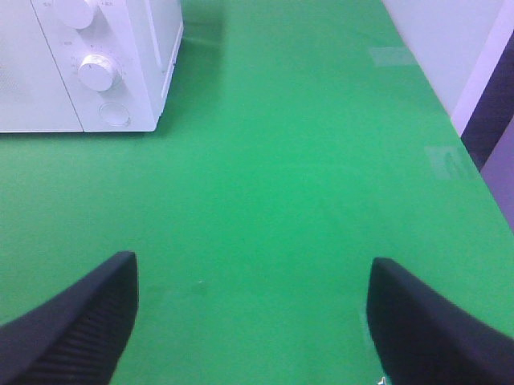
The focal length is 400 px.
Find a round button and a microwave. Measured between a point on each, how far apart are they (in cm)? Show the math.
Round button: at (75, 14), depth ≈ 38.6 cm
Microwave: at (88, 64), depth ≈ 42.3 cm
Gap across the image ≈ 3.8 cm
Depth gap = 42.3 - 38.6 = 3.7 cm
Straight-line distance = sqrt(gap across the image^2 + depth gap^2) = sqrt(3.8^2 + 3.7^2) = 5.3 cm
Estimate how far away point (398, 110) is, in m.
0.556
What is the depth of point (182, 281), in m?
0.381
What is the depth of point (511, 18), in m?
0.464
